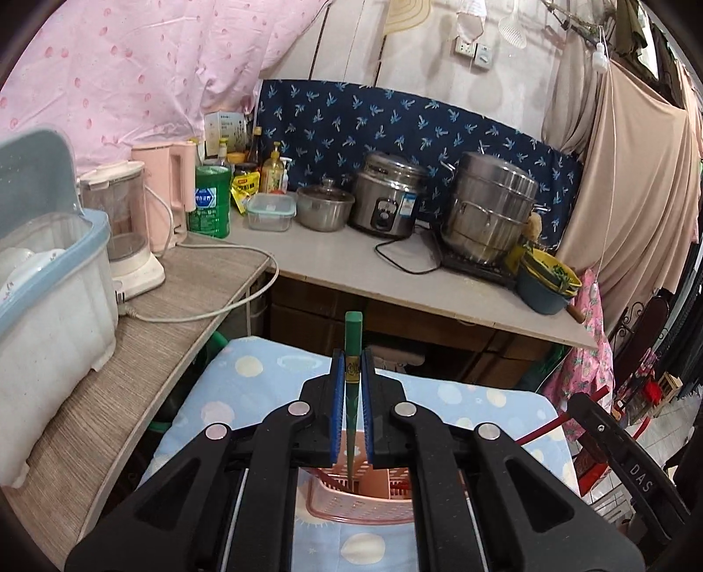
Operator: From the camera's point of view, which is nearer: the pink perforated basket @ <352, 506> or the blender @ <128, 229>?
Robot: The pink perforated basket.
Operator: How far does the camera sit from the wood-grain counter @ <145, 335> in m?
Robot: 0.320 m.
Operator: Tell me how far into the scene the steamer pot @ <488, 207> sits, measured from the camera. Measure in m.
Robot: 0.686 m.
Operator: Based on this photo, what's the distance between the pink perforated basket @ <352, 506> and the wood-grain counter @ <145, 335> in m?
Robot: 0.365 m.
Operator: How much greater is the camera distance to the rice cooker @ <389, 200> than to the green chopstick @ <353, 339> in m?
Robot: 0.691 m.
